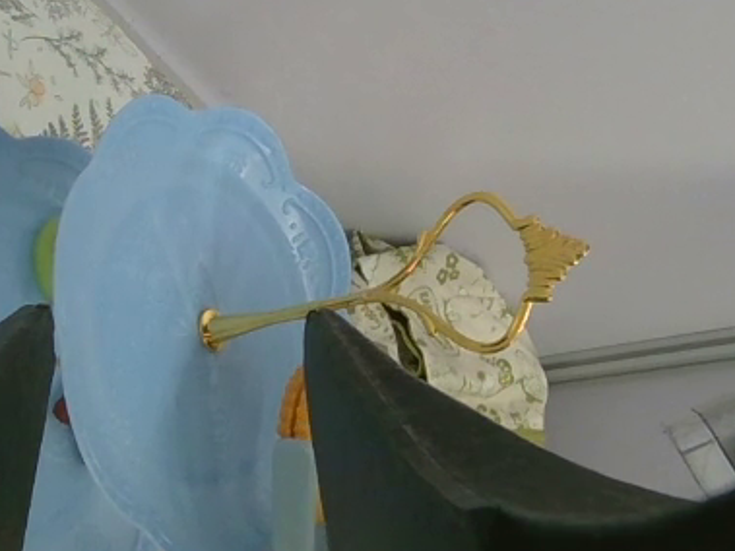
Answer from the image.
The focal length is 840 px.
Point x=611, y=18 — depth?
0.635 m
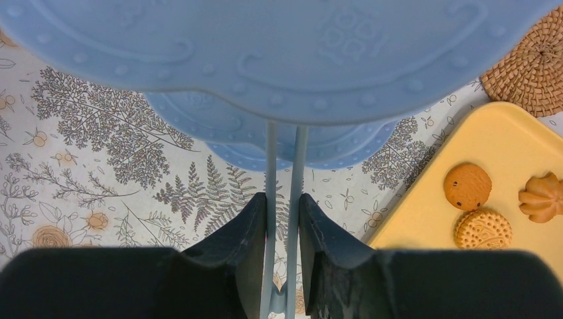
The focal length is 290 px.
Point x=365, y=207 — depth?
0.273 m
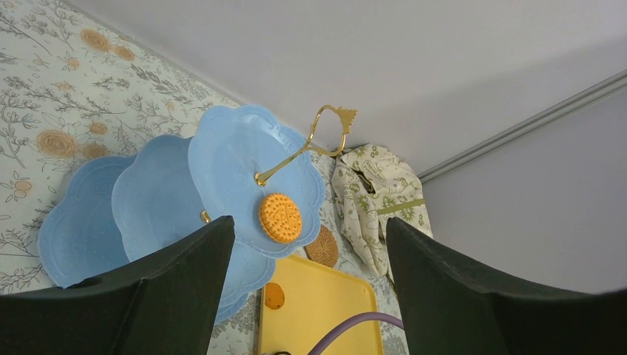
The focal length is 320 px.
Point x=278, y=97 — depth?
0.710 m
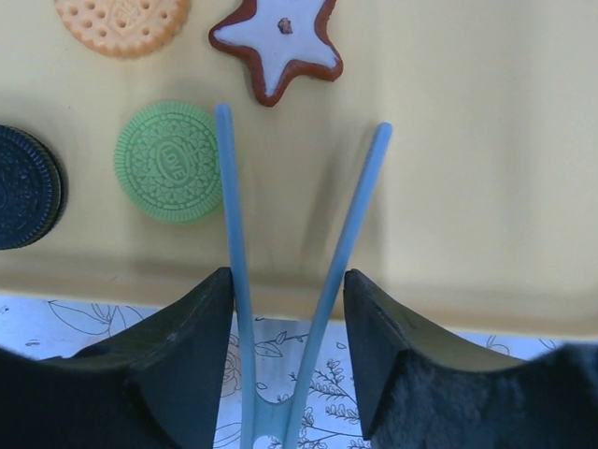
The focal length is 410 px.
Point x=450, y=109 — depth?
0.160 m
